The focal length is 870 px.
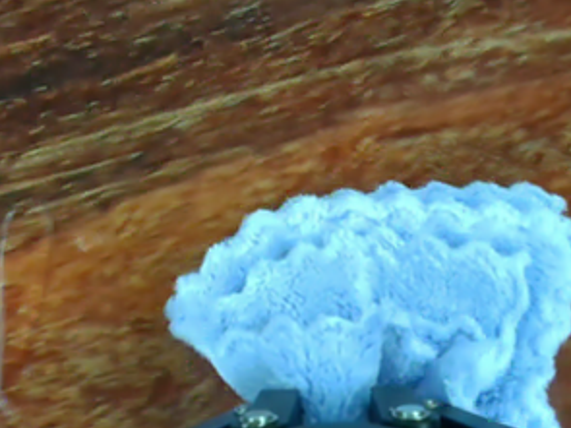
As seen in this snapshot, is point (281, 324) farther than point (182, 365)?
No

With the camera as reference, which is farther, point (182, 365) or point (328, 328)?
point (182, 365)

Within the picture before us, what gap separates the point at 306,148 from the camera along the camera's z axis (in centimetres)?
28.0

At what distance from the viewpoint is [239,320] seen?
0.189m

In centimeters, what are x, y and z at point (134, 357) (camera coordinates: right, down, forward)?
(-4.8, 4.6, 28.7)

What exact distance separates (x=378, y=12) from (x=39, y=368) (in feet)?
0.517

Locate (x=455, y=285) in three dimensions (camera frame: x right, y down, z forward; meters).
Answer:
(0.037, 0.016, 0.190)

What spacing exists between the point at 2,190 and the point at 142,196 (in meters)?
0.044

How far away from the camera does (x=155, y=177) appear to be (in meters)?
0.283

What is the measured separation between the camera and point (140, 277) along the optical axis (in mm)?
285

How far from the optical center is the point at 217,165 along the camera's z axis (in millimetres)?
282

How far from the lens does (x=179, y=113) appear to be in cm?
28.1

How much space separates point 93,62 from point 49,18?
2.0 cm

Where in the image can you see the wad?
(380, 308)

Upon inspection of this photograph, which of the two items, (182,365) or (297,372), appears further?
(182,365)

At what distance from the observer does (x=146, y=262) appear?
285 millimetres

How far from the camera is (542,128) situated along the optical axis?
0.277 m

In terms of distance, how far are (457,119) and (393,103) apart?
21 millimetres
